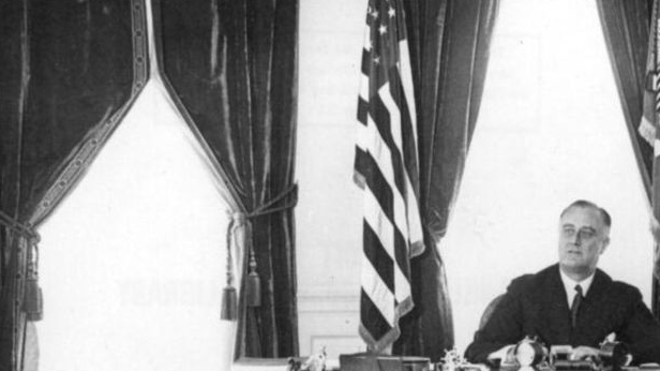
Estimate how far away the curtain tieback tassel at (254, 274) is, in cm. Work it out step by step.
Opposite edges: (251, 249), (251, 308)
Actual size ~ 31.1 cm
Apparent size = 308 - 249 = 59 px
Focal length ~ 1080 px
Distance = focal length * actual size / apparent size = 1080 * 31.1 / 59 = 569.3 cm
